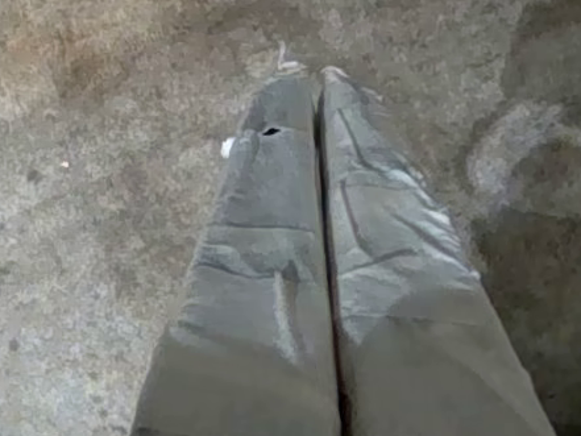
### depth from camera for point (59, 92)
A. 102cm
B. 51cm
C. 202cm
D. 401cm
B

### Range to point (53, 282)?
A. 54cm
B. 30cm
A

### If you measured straight from point (95, 182) to point (59, 92) with a ruler, what would you get?
A. 13cm
B. 19cm
C. 9cm
D. 6cm
D

### For the log: distance between point (519, 8) and point (198, 1)?
A. 19cm
B. 136cm
C. 37cm
D. 71cm
A

### What depth would a depth sensor at the camera report for point (198, 1)?
A. 96cm
B. 50cm
B

### Checking: how far is point (141, 237) from my camera right now?
A. 31cm
B. 53cm
B

### How far is point (53, 282) from point (465, 63)?
A. 29cm
B. 16cm
A

